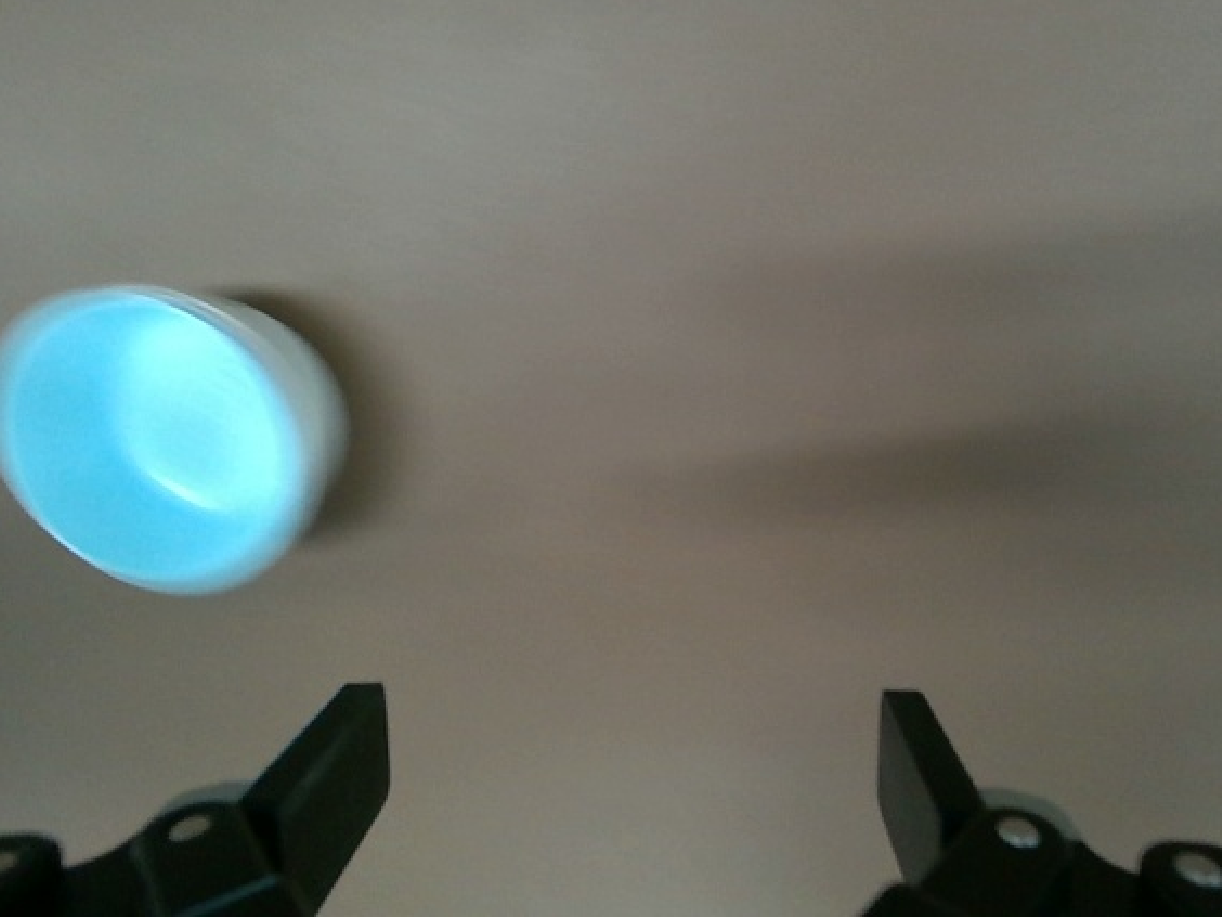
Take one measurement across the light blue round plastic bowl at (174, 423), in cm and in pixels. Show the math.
Actual span ≈ 12.2 cm
Edges: (170, 291), (170, 590)
Span in pixels = 590 - 291 = 299 px
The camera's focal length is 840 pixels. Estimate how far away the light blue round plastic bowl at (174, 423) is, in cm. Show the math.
Distance from the camera = focal length * actual span / span in pixels = 840 * 12.2 / 299 = 34.3 cm
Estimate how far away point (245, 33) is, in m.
0.339
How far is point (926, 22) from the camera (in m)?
0.315
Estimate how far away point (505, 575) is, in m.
0.386
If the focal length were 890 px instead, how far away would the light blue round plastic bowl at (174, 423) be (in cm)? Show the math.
Distance from the camera = focal length * actual span / span in pixels = 890 * 12.2 / 299 = 36.3 cm
